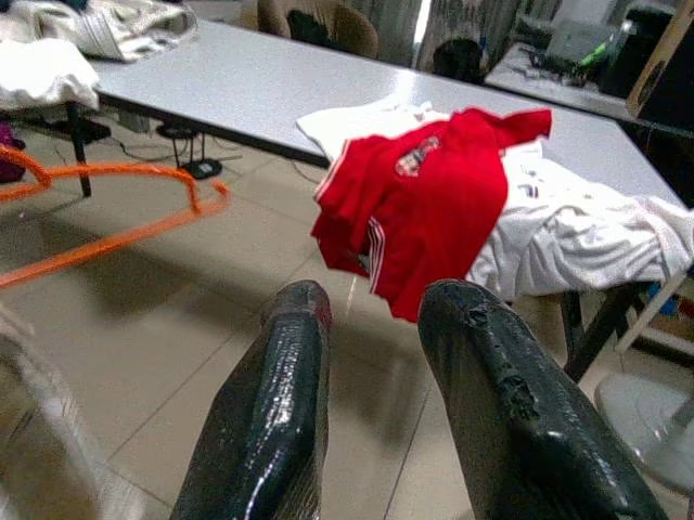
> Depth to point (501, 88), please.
about 1.082 meters
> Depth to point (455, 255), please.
about 0.514 meters
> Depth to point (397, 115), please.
about 0.696 meters
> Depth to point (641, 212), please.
about 0.509 meters
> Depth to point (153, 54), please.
about 0.806 meters
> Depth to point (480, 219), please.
about 0.502 meters
